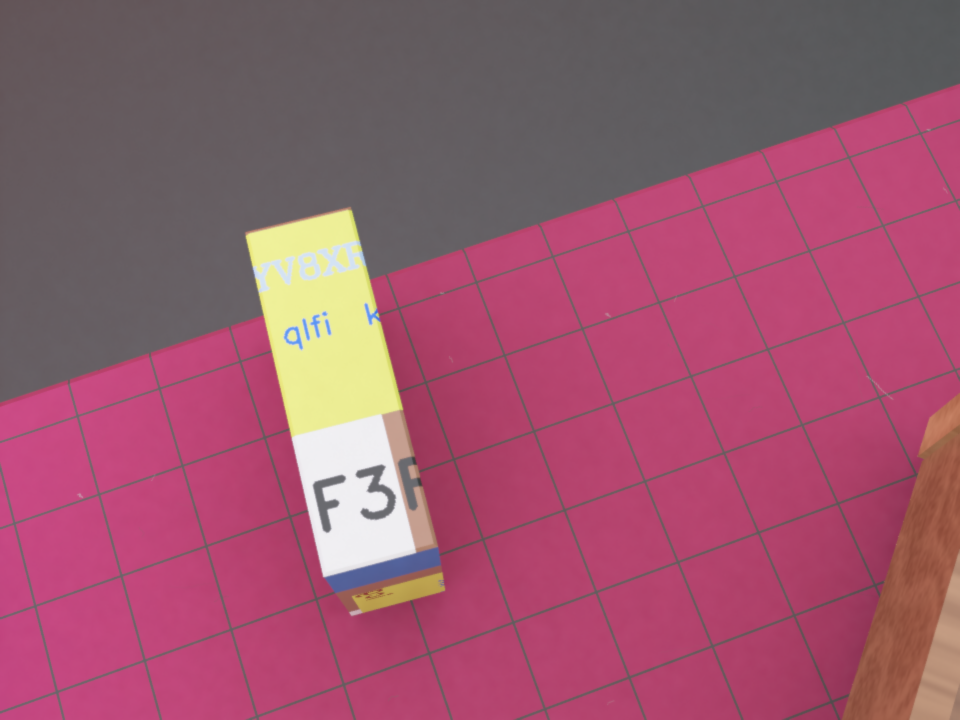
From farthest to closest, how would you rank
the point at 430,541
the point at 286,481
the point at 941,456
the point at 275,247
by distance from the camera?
the point at 286,481
the point at 941,456
the point at 275,247
the point at 430,541

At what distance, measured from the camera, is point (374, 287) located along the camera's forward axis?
1.281ft

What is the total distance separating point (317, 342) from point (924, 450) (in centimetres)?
16.8

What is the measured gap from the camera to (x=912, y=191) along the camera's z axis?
1.314ft

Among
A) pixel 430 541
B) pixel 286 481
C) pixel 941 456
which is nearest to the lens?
pixel 430 541

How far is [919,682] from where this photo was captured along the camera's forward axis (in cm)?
28.6

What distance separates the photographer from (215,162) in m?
1.442

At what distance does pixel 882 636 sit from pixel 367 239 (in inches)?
44.23

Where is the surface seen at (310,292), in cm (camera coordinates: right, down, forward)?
(-4.1, -1.6, 31.5)

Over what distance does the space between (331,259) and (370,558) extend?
0.242 ft

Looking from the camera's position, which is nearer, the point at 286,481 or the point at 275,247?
the point at 275,247

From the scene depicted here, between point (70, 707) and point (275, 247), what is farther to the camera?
point (70, 707)

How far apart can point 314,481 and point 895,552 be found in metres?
0.160

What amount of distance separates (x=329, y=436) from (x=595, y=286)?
0.118 metres

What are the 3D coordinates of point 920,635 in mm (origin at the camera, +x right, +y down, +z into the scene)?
(101, 63, 299)

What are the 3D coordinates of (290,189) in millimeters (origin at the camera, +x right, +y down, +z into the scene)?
(-208, -187, 1432)

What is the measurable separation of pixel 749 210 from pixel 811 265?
25mm

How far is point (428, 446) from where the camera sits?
37.5 centimetres

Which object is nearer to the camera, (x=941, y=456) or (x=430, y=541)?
(x=430, y=541)

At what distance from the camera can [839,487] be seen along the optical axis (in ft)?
1.219

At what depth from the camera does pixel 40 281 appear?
139.7 cm

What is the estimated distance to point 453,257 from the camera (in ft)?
1.291

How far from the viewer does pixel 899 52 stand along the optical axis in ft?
4.880
